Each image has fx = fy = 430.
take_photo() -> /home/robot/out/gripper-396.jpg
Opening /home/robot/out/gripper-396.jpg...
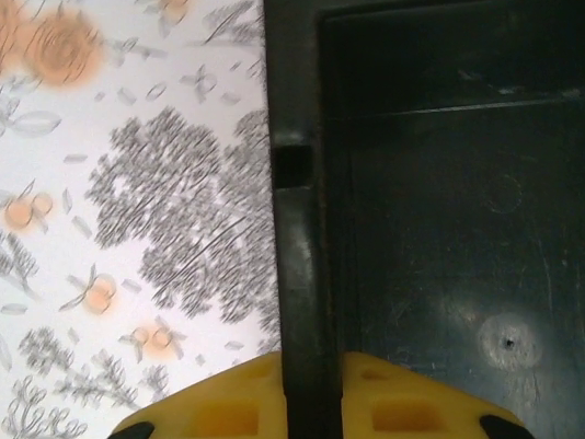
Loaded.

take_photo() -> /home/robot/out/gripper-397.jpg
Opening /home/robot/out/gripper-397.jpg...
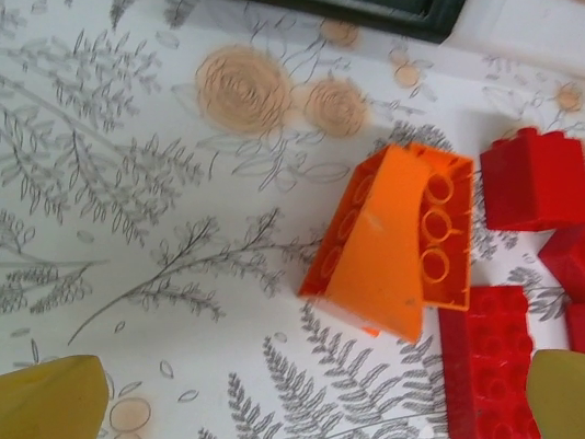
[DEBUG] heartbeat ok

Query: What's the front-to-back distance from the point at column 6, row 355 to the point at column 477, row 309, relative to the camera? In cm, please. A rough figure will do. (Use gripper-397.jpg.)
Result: 3 cm
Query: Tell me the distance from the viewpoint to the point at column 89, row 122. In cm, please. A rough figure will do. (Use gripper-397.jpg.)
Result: 16 cm
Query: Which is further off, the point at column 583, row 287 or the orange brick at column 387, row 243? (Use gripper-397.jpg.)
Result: the point at column 583, row 287
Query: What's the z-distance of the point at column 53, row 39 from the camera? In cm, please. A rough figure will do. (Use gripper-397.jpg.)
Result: 16 cm
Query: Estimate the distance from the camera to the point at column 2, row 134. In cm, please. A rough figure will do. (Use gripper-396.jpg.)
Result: 18 cm
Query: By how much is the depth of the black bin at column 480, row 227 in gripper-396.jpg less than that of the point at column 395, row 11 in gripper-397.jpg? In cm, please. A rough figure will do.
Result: 3 cm
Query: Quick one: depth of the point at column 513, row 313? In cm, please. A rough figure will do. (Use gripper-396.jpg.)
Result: 13 cm
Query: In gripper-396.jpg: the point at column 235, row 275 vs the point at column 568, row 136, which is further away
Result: the point at column 235, row 275
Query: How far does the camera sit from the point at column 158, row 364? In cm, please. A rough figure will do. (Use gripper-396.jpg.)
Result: 16 cm
